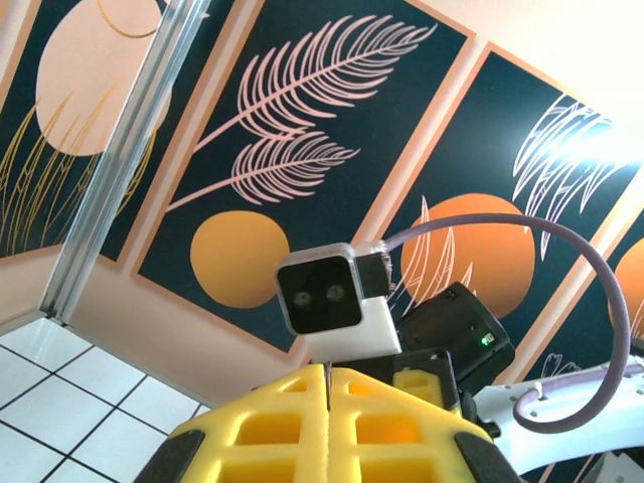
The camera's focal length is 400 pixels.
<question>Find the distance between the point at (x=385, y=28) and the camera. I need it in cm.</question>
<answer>62.2cm.</answer>
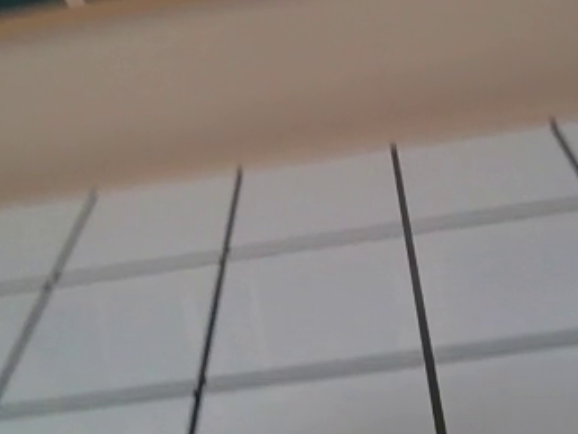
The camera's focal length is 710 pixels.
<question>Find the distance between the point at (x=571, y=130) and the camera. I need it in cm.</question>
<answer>43.3cm.</answer>
